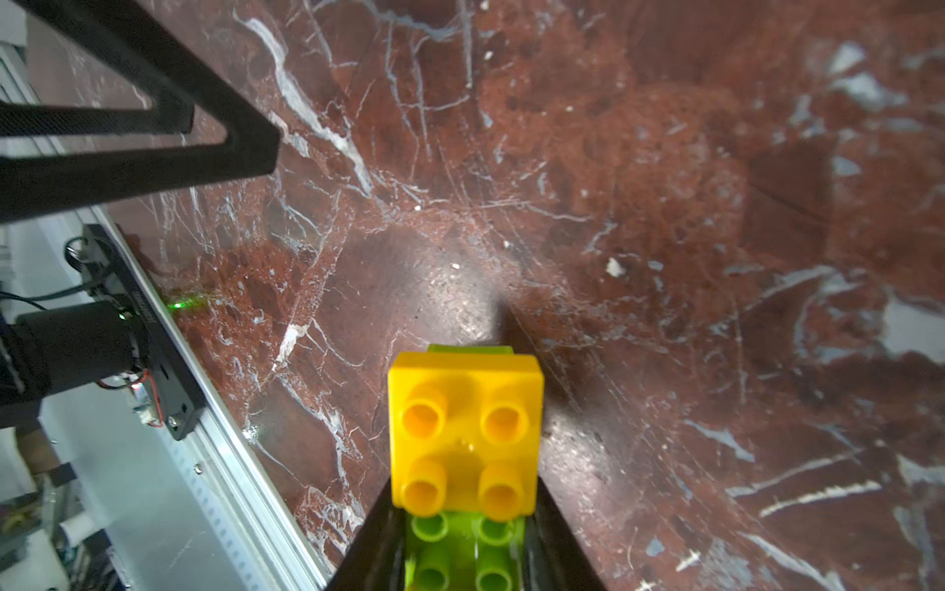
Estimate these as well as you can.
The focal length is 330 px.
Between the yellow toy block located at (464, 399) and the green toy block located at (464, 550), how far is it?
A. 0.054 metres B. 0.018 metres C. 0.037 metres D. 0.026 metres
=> C. 0.037 metres
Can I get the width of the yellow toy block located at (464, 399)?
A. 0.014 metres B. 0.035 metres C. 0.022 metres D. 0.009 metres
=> B. 0.035 metres
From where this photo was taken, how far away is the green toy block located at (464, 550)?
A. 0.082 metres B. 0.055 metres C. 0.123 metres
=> A. 0.082 metres
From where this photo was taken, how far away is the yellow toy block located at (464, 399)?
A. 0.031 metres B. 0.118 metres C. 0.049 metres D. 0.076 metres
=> D. 0.076 metres
